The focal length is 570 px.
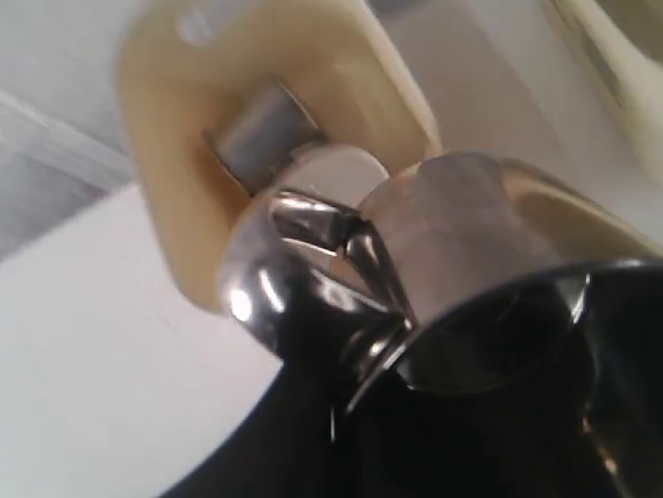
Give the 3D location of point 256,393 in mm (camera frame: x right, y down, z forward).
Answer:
(-59, 113, 458)

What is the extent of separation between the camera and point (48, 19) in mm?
476

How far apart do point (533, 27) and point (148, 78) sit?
0.981 feet

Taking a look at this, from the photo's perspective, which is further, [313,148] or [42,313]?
[42,313]

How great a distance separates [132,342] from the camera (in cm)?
52.3

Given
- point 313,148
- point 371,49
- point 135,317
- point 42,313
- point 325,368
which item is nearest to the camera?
point 325,368

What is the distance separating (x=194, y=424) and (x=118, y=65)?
0.927 ft

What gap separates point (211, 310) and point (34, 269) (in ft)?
1.24

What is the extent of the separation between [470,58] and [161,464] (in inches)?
16.22

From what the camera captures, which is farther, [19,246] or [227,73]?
[19,246]

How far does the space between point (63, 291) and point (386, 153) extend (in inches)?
13.98

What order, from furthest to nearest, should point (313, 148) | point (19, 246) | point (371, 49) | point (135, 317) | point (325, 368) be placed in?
point (19, 246)
point (135, 317)
point (371, 49)
point (313, 148)
point (325, 368)

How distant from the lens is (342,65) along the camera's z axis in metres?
0.49

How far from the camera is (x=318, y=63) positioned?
1.639 feet

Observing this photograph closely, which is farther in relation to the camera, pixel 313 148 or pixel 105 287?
pixel 105 287

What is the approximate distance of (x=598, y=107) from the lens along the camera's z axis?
0.41 m

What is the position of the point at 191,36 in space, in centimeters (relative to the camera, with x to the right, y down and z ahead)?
(-11.0, -16.7, 44.2)

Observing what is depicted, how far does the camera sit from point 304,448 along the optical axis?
7.6 cm

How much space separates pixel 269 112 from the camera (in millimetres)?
425

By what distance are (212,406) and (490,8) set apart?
1.297 ft

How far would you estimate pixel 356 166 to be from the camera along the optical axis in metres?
0.40

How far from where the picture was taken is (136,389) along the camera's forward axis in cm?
50.6

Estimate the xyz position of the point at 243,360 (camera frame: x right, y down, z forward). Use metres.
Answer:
(-0.071, 0.090, 0.471)
